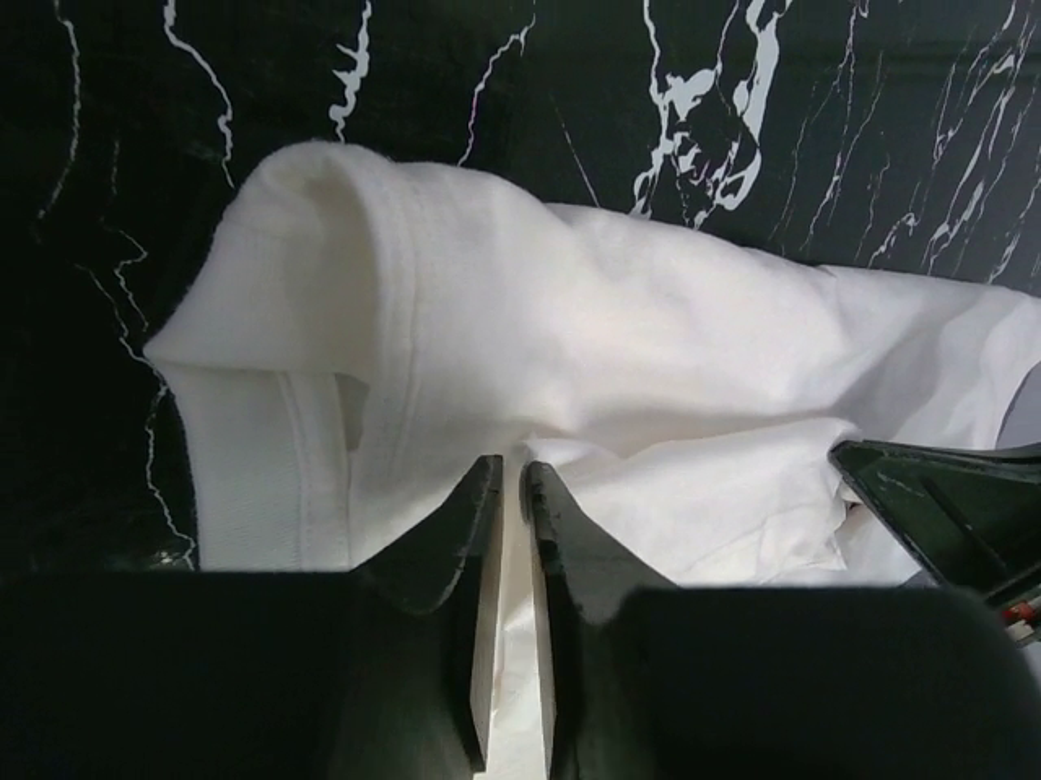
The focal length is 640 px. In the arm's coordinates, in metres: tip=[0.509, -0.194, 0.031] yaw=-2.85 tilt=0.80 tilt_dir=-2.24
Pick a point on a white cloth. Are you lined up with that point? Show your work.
White cloth: pixel (387, 324)
Where the gripper would land if it went straight down: (514, 478)
Gap right in the picture: about -0.032 m
Gap up in the picture: about 0.046 m
Picture right, in the arm's axes = (cos(yaw), sin(yaw)) = (cos(-2.85), sin(-2.85)) = (-0.958, -0.287)
Picture up, in the arm's axes = (-sin(yaw), cos(yaw)) = (0.287, -0.958)
Move = gap right * picture right + gap up * picture up = -0.032 * (-0.958, -0.287) + 0.046 * (0.287, -0.958) = (0.044, -0.035) m
Target = tip + move = (0.509, -0.194) + (0.044, -0.035) = (0.553, -0.229) m
Length of the move = sqrt(0.044^2 + (-0.035)^2) = 0.056 m
Lined up (within 0.02 m)? 0.056 >= 0.02, so no
